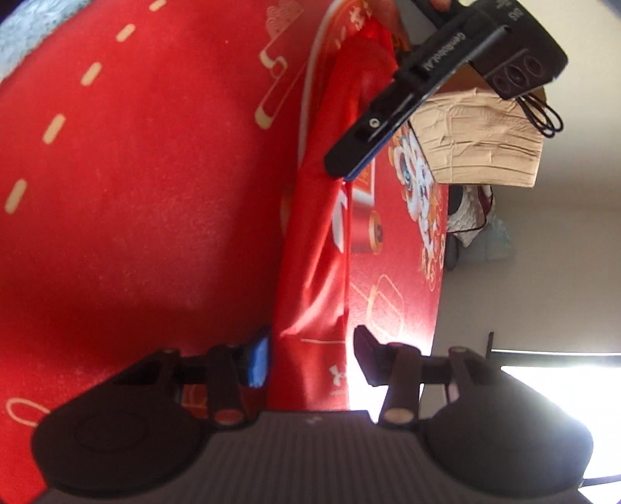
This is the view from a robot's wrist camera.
Of pixel <195, 206> and pixel <314, 484>, which one is farther from the camera? -> pixel <195, 206>
0.059 m — is the bag located at <311, 252> closer than that to the camera? -> no
quick check: pixel <305, 126> or pixel <484, 106> closer to cam? -> pixel <305, 126>
What's the distance to pixel <100, 86> from the camera position (m)? -> 0.074
I'm checking: pixel <368, 72> further than 0.37 m from the camera? -> no
